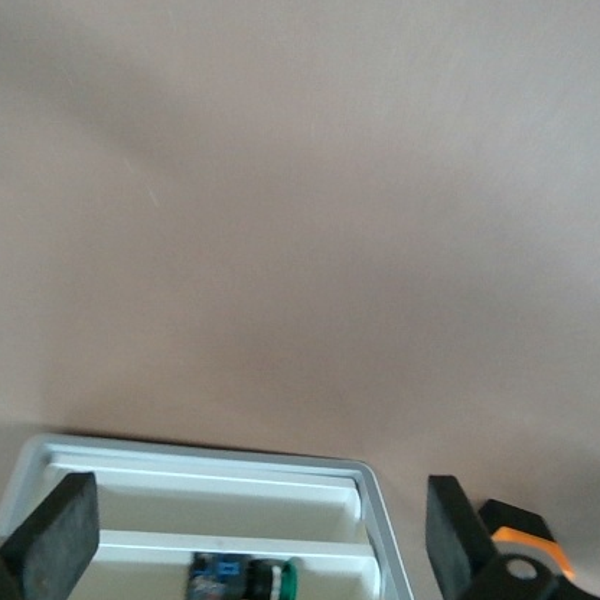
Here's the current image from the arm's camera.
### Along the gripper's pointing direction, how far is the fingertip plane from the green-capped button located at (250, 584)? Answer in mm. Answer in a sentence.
Moving straight along its axis, the tool tip reaches the level of the green-capped button located at (250, 584) after 214 millimeters.

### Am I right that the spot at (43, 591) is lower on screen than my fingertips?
Yes.

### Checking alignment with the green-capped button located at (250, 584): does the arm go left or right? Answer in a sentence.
Measured against the claw, the green-capped button located at (250, 584) lies left.

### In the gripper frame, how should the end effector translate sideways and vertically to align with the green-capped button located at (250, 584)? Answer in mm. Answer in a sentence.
The sideways and vertical offset from the gripper's axis to the green-capped button located at (250, 584) is 23 millimeters to the left and 162 millimeters down.

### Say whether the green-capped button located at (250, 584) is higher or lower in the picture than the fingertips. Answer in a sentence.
In the picture, the green-capped button located at (250, 584) appears lower than the fingertips.

